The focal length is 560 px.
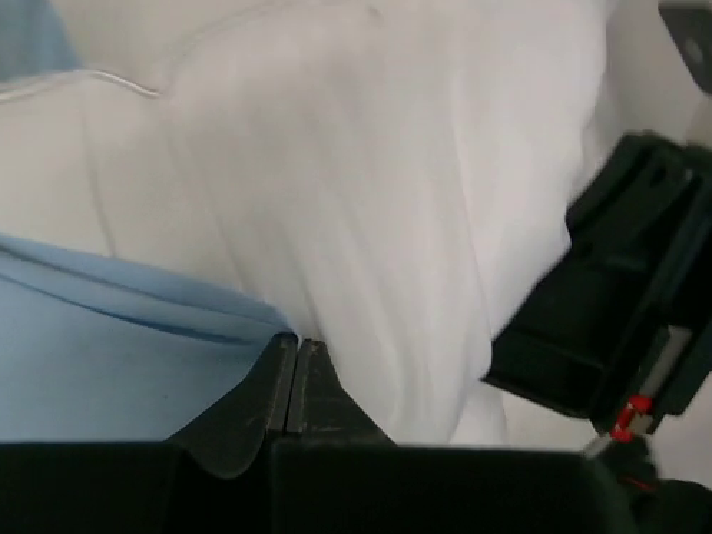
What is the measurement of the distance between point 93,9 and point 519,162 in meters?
0.353

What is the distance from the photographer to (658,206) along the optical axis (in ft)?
0.622

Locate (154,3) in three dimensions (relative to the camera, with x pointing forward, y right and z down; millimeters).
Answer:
(420, -152, -199)

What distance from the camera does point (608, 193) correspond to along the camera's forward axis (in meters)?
0.207

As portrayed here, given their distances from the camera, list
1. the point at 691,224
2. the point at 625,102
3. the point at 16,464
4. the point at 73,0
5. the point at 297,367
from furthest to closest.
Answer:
the point at 625,102 > the point at 73,0 > the point at 691,224 > the point at 297,367 > the point at 16,464

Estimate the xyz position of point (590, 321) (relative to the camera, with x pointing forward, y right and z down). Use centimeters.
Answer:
(21.6, 8.8, 2.1)

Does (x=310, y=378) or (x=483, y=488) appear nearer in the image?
(x=483, y=488)

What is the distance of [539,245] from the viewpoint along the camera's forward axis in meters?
0.198

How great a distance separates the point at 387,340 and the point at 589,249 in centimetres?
8.4

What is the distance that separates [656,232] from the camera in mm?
195

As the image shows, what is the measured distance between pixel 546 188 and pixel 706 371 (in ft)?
0.284

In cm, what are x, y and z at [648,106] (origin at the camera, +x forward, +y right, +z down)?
(66.7, 33.2, -18.2)

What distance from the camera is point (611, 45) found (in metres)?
0.668

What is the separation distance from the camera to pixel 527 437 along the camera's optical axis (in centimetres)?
58.4

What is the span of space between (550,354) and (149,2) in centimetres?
38.2

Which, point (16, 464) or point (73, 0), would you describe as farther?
point (73, 0)

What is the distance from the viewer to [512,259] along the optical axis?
0.194 meters

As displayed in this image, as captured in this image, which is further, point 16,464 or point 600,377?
point 600,377

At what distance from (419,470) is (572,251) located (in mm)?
191

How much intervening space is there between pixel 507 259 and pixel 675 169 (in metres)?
0.059

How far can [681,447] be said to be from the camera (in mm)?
689

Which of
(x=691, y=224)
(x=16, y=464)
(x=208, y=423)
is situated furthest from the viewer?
(x=691, y=224)

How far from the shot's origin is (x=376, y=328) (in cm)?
17.9
